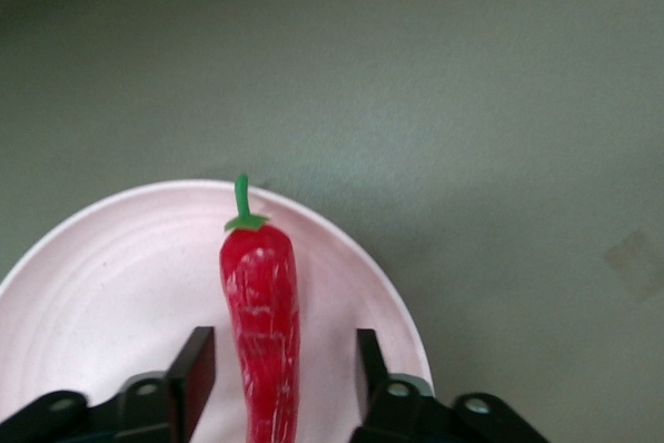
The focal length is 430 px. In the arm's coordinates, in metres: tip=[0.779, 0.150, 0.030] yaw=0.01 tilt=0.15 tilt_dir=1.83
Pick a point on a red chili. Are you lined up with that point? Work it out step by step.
Red chili: at (260, 327)
Spot straight below the gripper: (285, 345)
Gap right in the image ≈ -0.009 m
Gap up in the image ≈ 0.008 m
Image right, in the arm's axes = (cos(yaw), sin(yaw)) = (cos(0.01), sin(0.01)) = (1.000, 0.010)
Image up, in the arm's axes = (-sin(yaw), cos(yaw)) = (-0.010, 1.000)
Move = gap right * image right + gap up * image up = -0.009 * (1.000, 0.010) + 0.008 * (-0.010, 1.000) = (-0.009, 0.008) m
New position = tip + move = (0.779, 0.150) + (-0.009, 0.008) = (0.770, 0.158) m
Distance to move = sqrt((-0.009)^2 + 0.008^2) = 0.012 m
Lined up (within 0.02 m)? 0.012 < 0.02, so yes
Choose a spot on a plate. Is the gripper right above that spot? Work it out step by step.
Plate: at (98, 304)
Spot straight below the gripper: (285, 345)
Gap right in the image ≈ -0.091 m
Gap up in the image ≈ 0.011 m
Image right, in the arm's axes = (cos(yaw), sin(yaw)) = (cos(0.01), sin(0.01)) = (1.000, 0.010)
Image up, in the arm's axes = (-sin(yaw), cos(yaw)) = (-0.010, 1.000)
Move = gap right * image right + gap up * image up = -0.091 * (1.000, 0.010) + 0.011 * (-0.010, 1.000) = (-0.091, 0.010) m
New position = tip + move = (0.779, 0.150) + (-0.091, 0.010) = (0.688, 0.160) m
Distance to move = sqrt((-0.091)^2 + 0.010^2) = 0.092 m
Lined up (within 0.02 m)? 0.092 >= 0.02, so no
